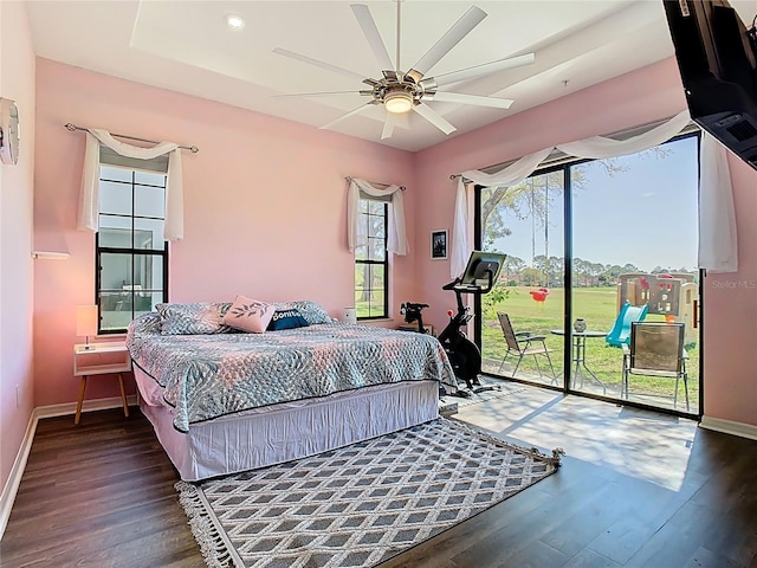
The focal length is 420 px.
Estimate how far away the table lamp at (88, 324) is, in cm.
358.6
